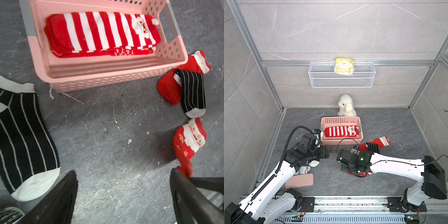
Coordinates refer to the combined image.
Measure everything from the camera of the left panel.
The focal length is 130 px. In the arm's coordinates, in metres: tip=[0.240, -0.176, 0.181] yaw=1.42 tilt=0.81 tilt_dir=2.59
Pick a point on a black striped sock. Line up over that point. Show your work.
Black striped sock: at (12, 131)
Spot straight below the gripper: (90, 156)
Offset right in the image ≈ -0.129 m
Offset up in the image ≈ 0.041 m
Image right, in the arm's axes = (cos(yaw), sin(yaw)) = (cos(1.42), sin(1.42)) = (0.150, 0.989)
Image up, in the arm's axes = (-sin(yaw), cos(yaw)) = (-0.989, 0.150)
Move = offset right × image right + offset up × image up = -0.129 × (0.150, 0.989) + 0.041 × (-0.989, 0.150) = (-0.060, -0.121) m
Goal = tip + move = (0.240, -0.176) + (-0.060, -0.121) = (0.180, -0.297) m
Length of the move = √((-0.060)² + (-0.121)²) = 0.135 m
Lined up before the move (within 0.02 m)? 0.135 ≥ 0.02, so no
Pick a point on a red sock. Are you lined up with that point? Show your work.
Red sock: at (168, 89)
Spot straight below the gripper: (90, 156)
Offset right in the image ≈ 0.195 m
Offset up in the image ≈ 0.156 m
Image right, in the arm's axes = (cos(yaw), sin(yaw)) = (cos(1.42), sin(1.42)) = (0.150, 0.989)
Image up, in the arm's axes = (-sin(yaw), cos(yaw)) = (-0.989, 0.150)
Move = offset right × image right + offset up × image up = 0.195 × (0.150, 0.989) + 0.156 × (-0.989, 0.150) = (-0.125, 0.216) m
Goal = tip + move = (0.240, -0.176) + (-0.125, 0.216) = (0.115, 0.040) m
Length of the move = √((-0.125)² + 0.216²) = 0.250 m
Lined up (within 0.02 m)? 0.250 ≥ 0.02, so no
